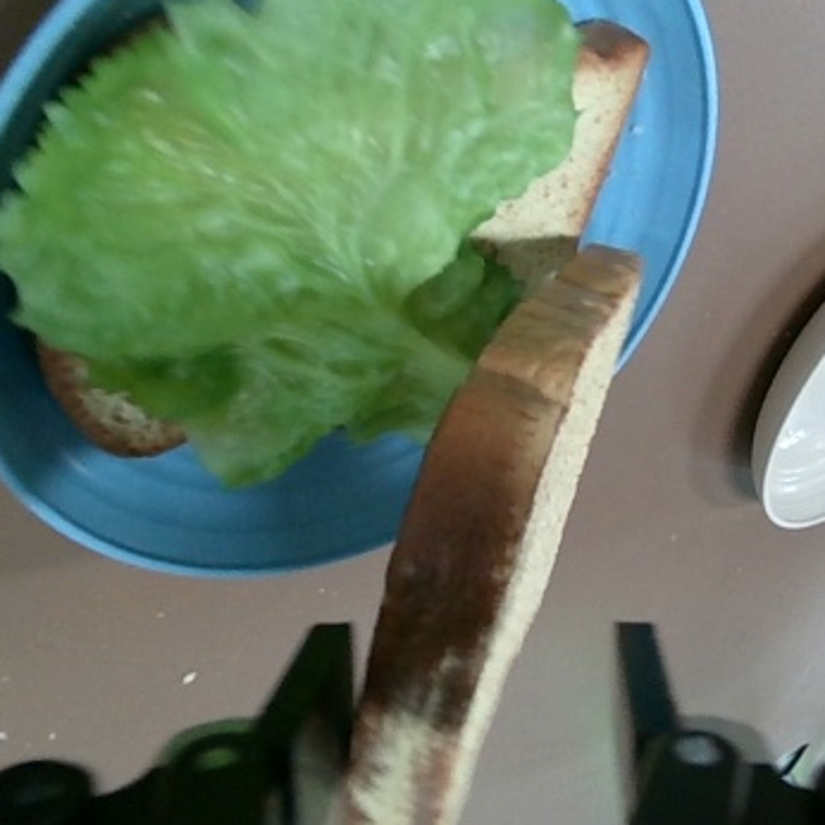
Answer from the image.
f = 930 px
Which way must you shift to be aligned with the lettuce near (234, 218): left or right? My answer: left.
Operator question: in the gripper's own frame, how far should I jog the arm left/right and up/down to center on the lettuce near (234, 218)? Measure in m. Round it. Shift 0.05 m to the left and 0.08 m up.
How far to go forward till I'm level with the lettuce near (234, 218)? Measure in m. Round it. Roughly 0.01 m ahead of the tips.
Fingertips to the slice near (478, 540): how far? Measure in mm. I'd put it at 45 mm.
